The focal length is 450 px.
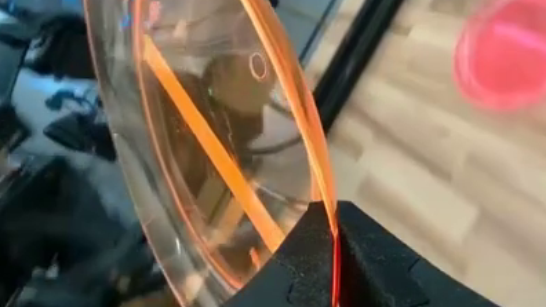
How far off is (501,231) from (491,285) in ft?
0.161

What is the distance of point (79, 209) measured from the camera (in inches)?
12.53

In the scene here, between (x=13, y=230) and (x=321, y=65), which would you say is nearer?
(x=13, y=230)

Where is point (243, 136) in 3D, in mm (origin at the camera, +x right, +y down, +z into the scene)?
(-10, -6, 147)

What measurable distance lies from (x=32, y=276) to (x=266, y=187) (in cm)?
25.7

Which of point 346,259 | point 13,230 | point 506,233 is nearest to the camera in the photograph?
point 346,259

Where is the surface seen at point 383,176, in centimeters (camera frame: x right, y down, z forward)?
(14.0, 2.9, 55.7)

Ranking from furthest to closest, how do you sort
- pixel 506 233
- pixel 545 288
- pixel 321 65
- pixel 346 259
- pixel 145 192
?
pixel 321 65
pixel 506 233
pixel 545 288
pixel 145 192
pixel 346 259

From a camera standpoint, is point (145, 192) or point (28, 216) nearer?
point (145, 192)

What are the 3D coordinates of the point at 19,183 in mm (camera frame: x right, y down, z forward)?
(-167, 20, 301)

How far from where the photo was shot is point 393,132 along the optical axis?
1.879ft

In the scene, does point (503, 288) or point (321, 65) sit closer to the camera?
point (503, 288)

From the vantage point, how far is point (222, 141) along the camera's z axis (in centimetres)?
15.3

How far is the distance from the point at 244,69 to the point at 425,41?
20.02 inches

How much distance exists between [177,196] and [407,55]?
0.510 meters

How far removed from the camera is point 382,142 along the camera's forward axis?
584mm

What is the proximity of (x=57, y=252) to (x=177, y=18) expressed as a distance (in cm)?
23.8

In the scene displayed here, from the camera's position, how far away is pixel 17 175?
30.3 cm

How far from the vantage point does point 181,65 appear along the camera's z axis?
6.16 inches

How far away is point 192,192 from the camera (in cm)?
16.7

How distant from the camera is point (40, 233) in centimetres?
31.2

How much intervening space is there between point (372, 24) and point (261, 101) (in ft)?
1.947

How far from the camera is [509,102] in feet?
1.442
